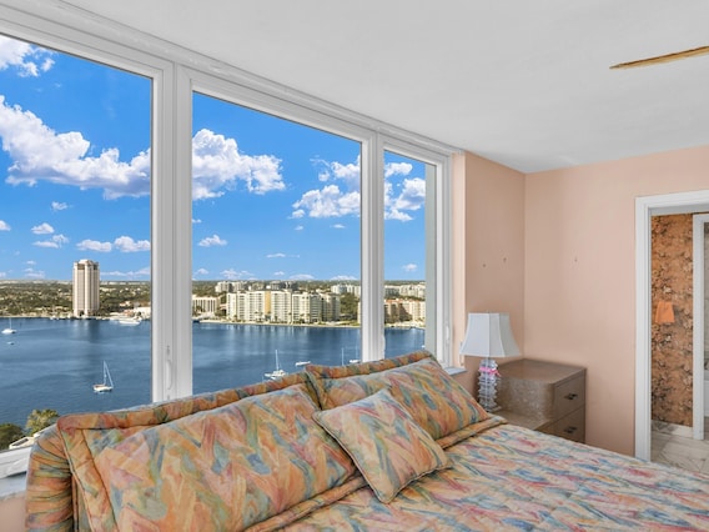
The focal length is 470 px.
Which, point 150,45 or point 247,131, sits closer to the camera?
point 150,45

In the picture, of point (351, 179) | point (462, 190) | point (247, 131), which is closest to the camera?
point (247, 131)

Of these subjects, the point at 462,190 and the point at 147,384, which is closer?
the point at 147,384

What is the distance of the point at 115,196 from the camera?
1.98m

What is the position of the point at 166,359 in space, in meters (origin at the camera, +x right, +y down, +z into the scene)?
(-0.85, 0.42, 2.07)

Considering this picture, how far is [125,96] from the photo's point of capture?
2.01 m

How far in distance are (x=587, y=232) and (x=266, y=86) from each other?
9.85ft

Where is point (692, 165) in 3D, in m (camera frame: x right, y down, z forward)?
(2.50, -0.74, 3.53)

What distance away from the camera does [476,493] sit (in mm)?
1785

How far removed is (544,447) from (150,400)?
6.08 ft

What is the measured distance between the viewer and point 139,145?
2042 mm

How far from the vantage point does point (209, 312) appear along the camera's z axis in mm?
2277

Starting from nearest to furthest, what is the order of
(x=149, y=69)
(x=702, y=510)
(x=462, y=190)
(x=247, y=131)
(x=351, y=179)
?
(x=702, y=510) → (x=149, y=69) → (x=247, y=131) → (x=351, y=179) → (x=462, y=190)

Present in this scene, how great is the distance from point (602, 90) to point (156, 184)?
2.31 m

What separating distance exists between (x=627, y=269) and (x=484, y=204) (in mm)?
1242

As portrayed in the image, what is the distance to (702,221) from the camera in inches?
182

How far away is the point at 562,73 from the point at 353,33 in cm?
108

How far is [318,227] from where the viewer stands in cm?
279

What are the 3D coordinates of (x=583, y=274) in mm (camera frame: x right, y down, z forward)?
(1951, 69, 4033)

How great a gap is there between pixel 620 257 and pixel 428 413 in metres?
2.53

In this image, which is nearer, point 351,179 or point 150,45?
point 150,45

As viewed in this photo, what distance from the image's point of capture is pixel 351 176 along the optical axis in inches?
119

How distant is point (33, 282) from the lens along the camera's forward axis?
70.5 inches
